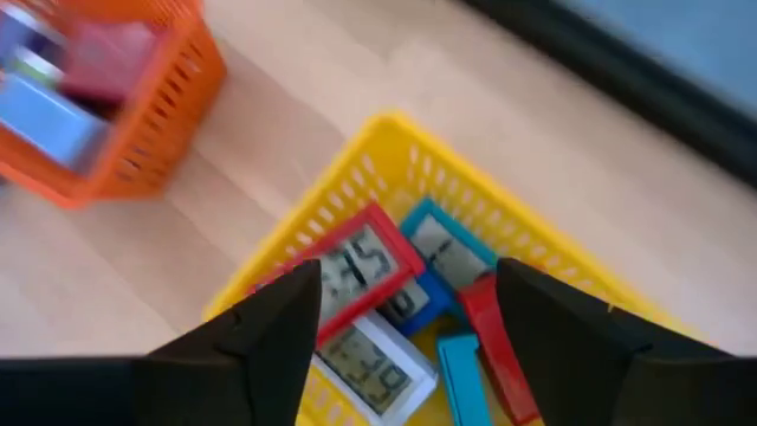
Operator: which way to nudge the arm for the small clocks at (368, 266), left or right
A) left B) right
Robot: A
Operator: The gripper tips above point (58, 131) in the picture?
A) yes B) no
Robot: B
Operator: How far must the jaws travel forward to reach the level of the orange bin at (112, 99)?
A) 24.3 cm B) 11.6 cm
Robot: B
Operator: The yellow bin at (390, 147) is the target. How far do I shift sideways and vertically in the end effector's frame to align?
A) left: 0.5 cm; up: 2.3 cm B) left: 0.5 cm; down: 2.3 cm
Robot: A
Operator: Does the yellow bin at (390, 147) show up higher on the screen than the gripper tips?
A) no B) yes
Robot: B
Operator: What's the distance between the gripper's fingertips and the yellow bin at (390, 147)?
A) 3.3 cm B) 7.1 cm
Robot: B
